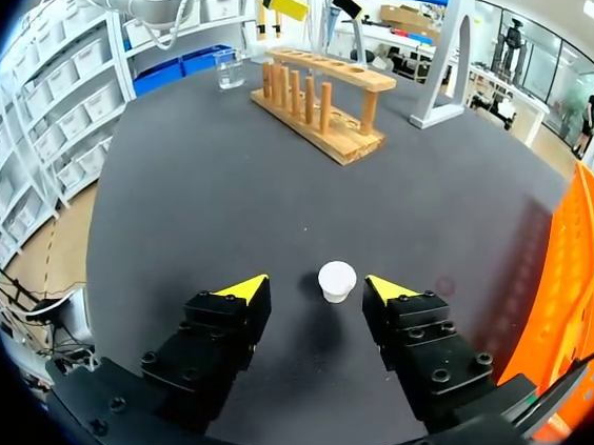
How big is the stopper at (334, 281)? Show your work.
True size ≈ 2.3 cm
Endpoints: (322, 294), (350, 266)
Size in the image = √((350 − 322)² + (294 − 266)²) = 40 px
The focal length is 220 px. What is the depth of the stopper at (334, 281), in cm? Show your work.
Depth = focal length × true size ÷ size in the image = 220 × 2.3 ÷ 40 = 12.6 cm
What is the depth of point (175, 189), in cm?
20.6
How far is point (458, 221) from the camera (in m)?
0.179
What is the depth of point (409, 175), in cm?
22.1
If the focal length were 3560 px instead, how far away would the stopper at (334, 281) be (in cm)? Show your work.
Depth = focal length × true size ÷ size in the image = 3560 × 2.3 ÷ 40 = 204.7 cm
